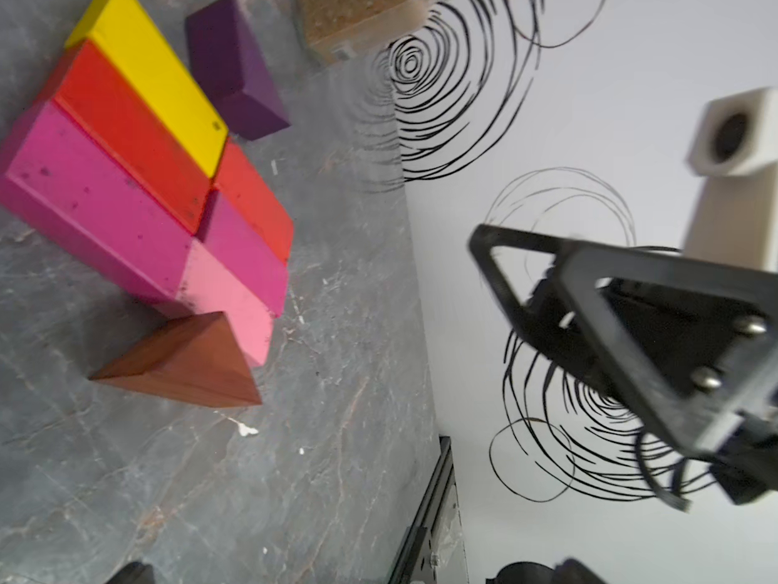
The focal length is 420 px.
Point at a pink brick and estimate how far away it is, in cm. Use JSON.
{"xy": [54, 180], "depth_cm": 12.0}
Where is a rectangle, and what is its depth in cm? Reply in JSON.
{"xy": [88, 86], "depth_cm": 13.3}
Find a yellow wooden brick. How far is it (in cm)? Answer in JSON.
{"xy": [117, 24], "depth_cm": 14.5}
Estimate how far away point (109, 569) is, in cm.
13.9
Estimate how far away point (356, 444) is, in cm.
33.5
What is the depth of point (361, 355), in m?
0.363
